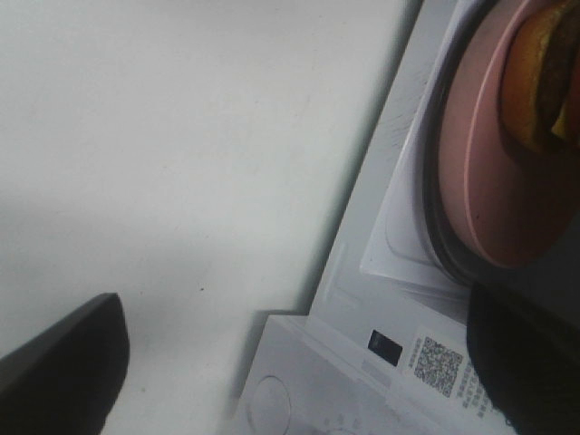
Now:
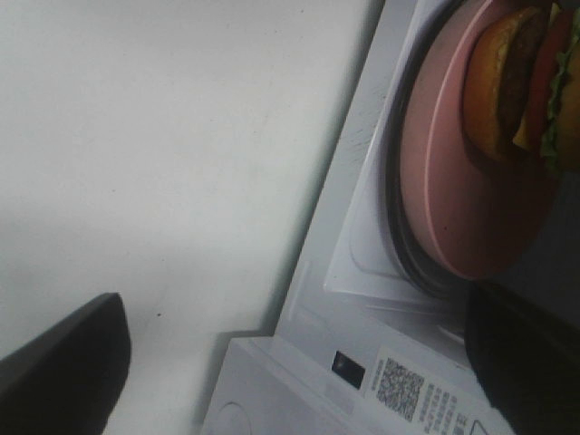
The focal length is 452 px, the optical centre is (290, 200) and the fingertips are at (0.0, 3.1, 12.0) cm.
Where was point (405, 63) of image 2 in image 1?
[447, 50]
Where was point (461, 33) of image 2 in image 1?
[508, 21]
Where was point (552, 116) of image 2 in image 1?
out of view
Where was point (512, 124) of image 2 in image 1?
[551, 113]
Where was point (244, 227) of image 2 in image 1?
[283, 209]
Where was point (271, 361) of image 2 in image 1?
[309, 337]
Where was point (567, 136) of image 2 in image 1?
out of view
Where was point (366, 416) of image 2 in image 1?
[404, 391]
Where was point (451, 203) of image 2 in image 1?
[485, 192]
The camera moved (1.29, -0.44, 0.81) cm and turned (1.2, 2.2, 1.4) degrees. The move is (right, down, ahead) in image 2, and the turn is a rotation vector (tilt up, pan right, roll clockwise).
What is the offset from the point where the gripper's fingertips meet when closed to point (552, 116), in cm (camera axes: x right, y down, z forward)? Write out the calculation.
Match in image 1: out of view, so can't triangulate
Depth ~ 27.3 cm
Right of the camera = (x - centre x) * depth / focal length = (552 - 290) * 27.3 / 452 = 15.8 cm
Down from the camera = (y - centre y) * depth / focal length = (116 - 200) * 27.3 / 452 = -5.1 cm
From the fingertips = (right, down, depth) - fingertips = (15.8, -5.1, 27.3) - (0.0, 3.1, 12.0) = (15.8, -8.2, 15.3) cm
Is that point where the fingertips would close? no
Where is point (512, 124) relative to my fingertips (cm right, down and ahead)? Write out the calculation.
Match in image 1: (551, 113)
Lens distortion: small
Corrected for the turn = (551, 113) rotated by (-1.2, -2.2, -1.4) degrees = (525, 119)
Parallax in x = 525 - 512 = 13 px
Pixels from centre = 525 - 290 = 235 px
Depth = (focal length * move right - pixels from centre * move ahead) / parallax = (452 * 1.29 - 235 * 0.81) / 13 = (583.08 - 190.35) / 13 = 392.73 / 13 = 30.2 cm
Right of the camera ~ 14.7 cm
Down from the camera ~ -5.0 cm
From the fingertips = (right, down, depth) - fingertips = (14.7, -5.0, 30.2) - (0.0, 3.1, 12.0) = (14.7, -8.1, 18.2) cm
Is that point where the fingertips would close? no
